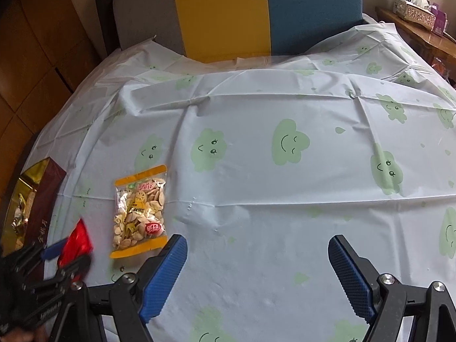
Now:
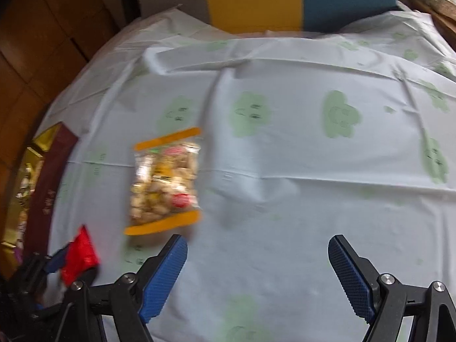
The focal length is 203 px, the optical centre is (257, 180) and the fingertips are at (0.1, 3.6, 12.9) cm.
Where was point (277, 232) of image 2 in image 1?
[233, 252]
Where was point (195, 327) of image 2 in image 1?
[170, 335]
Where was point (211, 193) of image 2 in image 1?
[177, 221]
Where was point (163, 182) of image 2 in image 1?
[138, 213]
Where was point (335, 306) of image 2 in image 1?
[290, 315]
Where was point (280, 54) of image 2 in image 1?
[238, 89]
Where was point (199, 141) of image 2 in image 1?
[166, 176]
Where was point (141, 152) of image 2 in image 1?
[120, 187]
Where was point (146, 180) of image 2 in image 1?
[125, 212]
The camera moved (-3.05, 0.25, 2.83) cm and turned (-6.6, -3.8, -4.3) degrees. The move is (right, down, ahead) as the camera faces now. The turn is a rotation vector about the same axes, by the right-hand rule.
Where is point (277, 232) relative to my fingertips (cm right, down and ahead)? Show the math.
Match in image 1: (233, 252)
Lens distortion: too large to triangulate
Depth by eye ≈ 15.7 cm
Right of the camera ≈ 1.7 cm
Down from the camera ≈ 4.2 cm
From the fingertips = (right, down, depth) - fingertips = (1.7, 4.2, 15.7) - (0.1, 3.6, 12.9) = (1.6, 0.6, 2.8) cm
If I closed now, would that point be between the fingertips? no
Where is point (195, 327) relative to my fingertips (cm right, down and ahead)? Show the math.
Match in image 1: (170, 335)
Lens distortion: too large to triangulate
Depth by eye ≈ 12.9 cm
Right of the camera ≈ -5.1 cm
Down from the camera ≈ 12.2 cm
From the fingertips = (right, down, depth) - fingertips = (-5.1, 12.2, 12.9) - (0.1, 3.6, 12.9) = (-5.2, 8.6, 0.0) cm
If I closed now, would that point be between the fingertips? no
